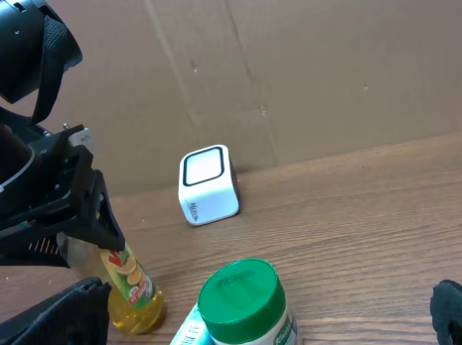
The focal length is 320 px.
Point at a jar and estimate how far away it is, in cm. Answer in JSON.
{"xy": [242, 302], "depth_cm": 23.7}
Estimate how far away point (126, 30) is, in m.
0.585
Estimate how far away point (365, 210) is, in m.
0.438
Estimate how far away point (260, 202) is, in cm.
54.2
